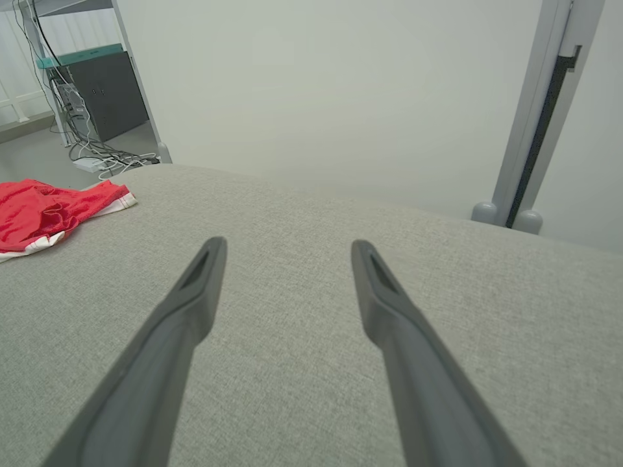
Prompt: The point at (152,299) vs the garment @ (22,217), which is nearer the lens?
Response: Going with the point at (152,299).

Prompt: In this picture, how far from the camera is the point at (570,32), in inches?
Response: Close to 16.4 inches.

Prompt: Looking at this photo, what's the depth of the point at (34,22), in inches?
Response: The camera is 58.1 inches from the point at (34,22).

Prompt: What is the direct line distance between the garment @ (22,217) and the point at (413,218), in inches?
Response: Somewhere around 19.1 inches.

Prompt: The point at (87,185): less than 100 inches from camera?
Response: yes

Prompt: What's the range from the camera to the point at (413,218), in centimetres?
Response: It's roughly 36.3 centimetres from the lens.

